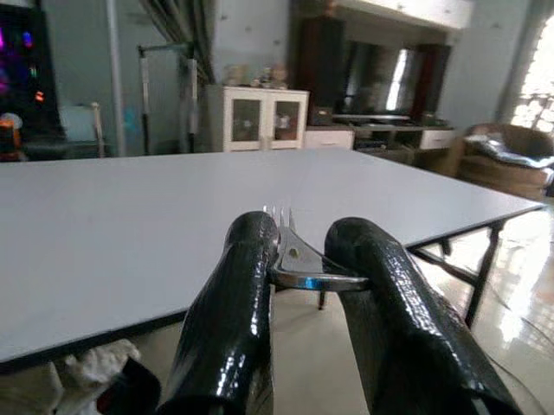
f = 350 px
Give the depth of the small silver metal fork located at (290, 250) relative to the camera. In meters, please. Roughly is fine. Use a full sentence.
Along the camera's viewing axis, the small silver metal fork located at (290, 250) is 0.10 meters out.
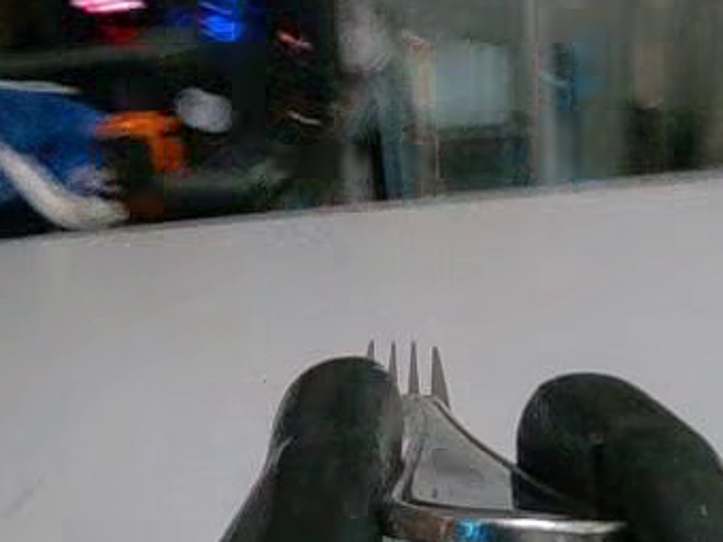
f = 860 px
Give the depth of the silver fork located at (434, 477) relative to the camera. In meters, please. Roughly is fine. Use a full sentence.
Along the camera's viewing axis, the silver fork located at (434, 477) is 0.09 meters out.
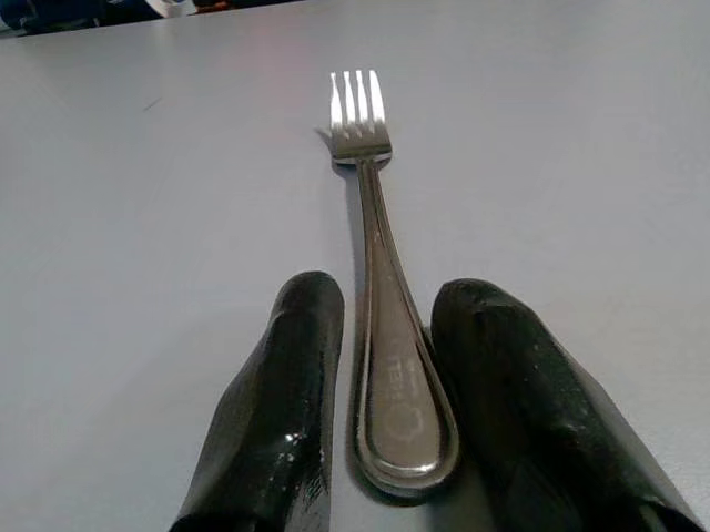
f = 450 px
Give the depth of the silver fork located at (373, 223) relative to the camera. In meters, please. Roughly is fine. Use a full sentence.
Along the camera's viewing axis, the silver fork located at (373, 223) is 0.13 meters out.
